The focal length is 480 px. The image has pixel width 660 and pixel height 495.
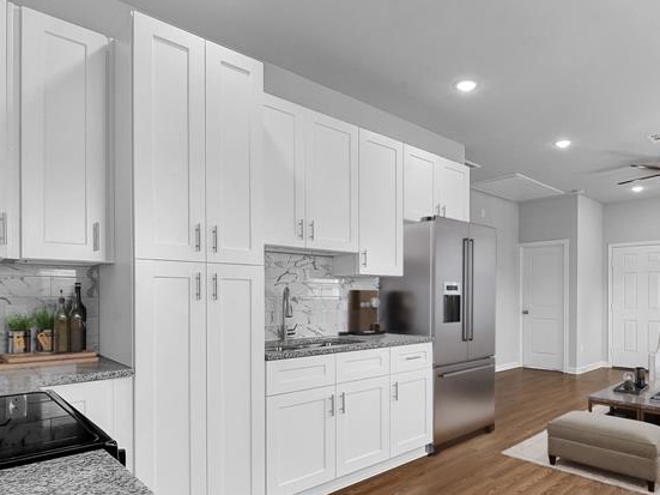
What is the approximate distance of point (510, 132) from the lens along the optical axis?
474cm

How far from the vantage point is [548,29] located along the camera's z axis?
9.75 feet

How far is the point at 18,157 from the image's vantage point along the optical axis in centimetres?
244

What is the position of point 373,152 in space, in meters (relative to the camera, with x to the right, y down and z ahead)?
(0.36, -0.68, 3.67)

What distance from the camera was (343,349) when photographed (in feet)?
9.68

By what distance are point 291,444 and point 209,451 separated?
47 centimetres

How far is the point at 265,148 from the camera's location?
313cm

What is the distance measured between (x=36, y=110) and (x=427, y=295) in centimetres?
256

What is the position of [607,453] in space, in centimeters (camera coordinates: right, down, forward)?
(183, 136, 276)

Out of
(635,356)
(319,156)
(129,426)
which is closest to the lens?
(129,426)

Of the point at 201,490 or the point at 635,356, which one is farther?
the point at 635,356

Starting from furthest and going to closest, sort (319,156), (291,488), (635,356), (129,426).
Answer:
1. (635,356)
2. (319,156)
3. (291,488)
4. (129,426)

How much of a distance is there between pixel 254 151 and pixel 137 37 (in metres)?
0.69

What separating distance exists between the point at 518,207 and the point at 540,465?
18.0 feet

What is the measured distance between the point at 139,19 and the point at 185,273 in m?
1.16

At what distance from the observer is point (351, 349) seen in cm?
300

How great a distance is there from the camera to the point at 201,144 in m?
2.57

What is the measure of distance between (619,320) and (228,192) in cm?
723

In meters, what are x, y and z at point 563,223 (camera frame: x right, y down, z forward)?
(3.72, -0.37, 7.14)

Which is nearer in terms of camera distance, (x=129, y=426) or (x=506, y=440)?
(x=129, y=426)

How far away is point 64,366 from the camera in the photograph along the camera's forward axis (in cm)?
238

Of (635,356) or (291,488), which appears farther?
(635,356)

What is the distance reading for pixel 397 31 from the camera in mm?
3164
